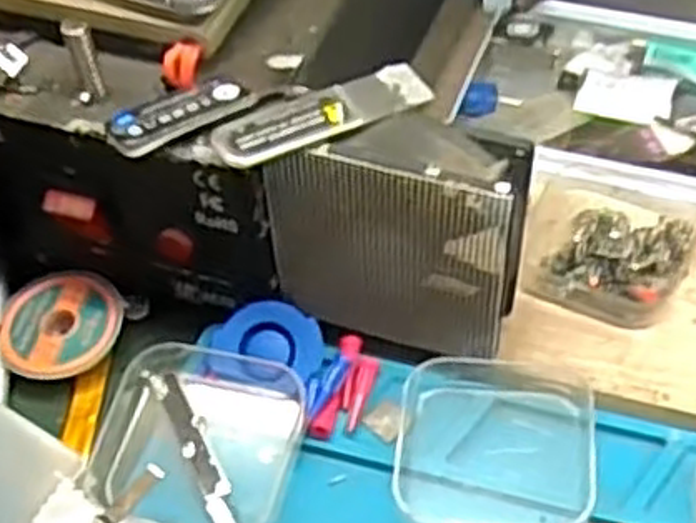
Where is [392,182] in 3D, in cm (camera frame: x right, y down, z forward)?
(1.3, -2.3, 30.8)

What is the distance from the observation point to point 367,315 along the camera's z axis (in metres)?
0.359

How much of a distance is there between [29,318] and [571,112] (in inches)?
9.33

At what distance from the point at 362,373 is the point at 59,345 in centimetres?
10.7

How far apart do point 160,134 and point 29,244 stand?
93 mm

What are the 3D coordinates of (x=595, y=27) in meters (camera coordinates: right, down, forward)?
(0.114, -0.107, 0.480)

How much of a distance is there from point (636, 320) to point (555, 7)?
0.564 feet

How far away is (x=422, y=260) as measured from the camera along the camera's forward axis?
331 millimetres

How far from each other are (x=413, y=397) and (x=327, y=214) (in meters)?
0.067

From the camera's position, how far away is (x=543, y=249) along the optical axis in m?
0.404

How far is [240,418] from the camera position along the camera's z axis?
34.4 cm

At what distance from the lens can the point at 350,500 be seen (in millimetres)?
329

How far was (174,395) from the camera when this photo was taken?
0.349m

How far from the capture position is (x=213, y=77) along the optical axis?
336 mm

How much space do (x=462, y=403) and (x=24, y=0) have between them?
18.6 cm

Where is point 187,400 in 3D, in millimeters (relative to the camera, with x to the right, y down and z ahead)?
(-54, 47, 347)

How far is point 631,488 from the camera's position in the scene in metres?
0.320

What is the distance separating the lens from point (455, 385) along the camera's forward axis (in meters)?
0.345
